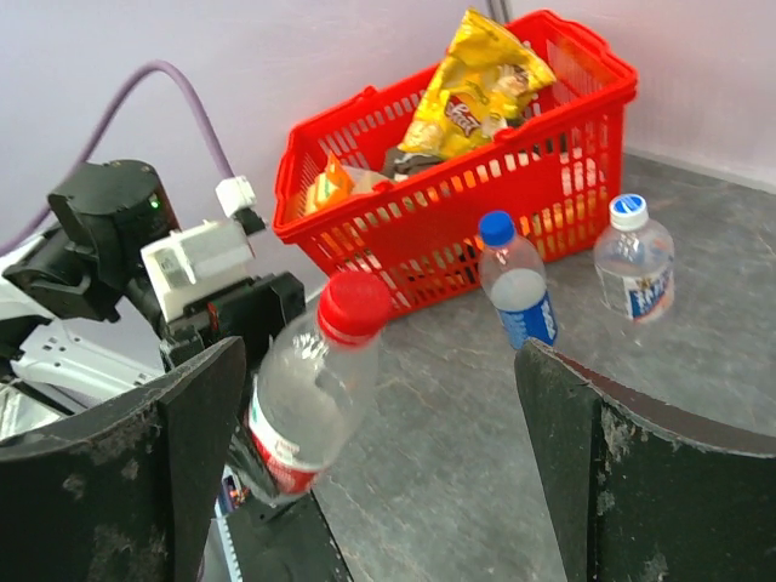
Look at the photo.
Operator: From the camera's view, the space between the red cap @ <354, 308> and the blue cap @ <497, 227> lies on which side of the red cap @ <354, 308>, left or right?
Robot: Right.
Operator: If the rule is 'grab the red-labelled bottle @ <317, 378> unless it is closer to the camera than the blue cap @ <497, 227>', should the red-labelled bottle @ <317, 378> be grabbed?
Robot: No.
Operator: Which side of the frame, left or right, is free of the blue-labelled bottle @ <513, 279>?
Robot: Left.
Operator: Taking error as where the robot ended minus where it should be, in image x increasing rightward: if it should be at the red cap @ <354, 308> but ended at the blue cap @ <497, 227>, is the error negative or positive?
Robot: Positive.
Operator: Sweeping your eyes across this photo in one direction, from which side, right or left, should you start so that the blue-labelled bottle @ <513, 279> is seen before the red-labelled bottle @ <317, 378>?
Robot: Right.
